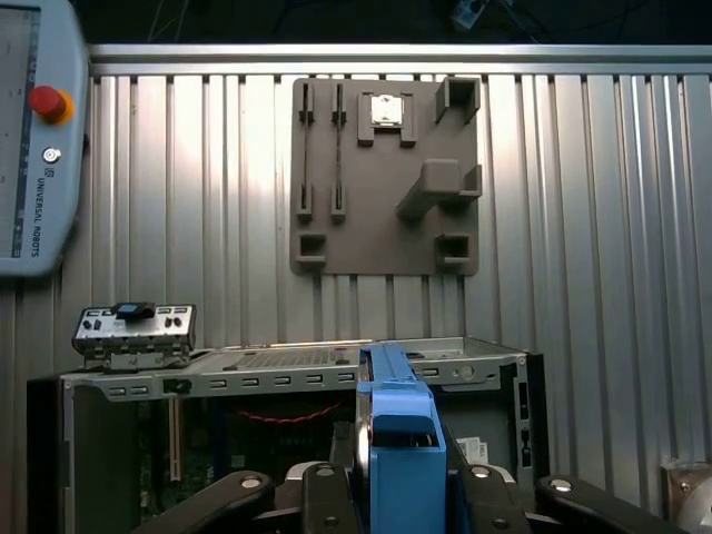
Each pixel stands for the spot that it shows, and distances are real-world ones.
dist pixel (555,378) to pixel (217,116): 0.478 m.
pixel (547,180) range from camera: 0.504 m.
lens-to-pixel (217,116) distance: 0.489 m.
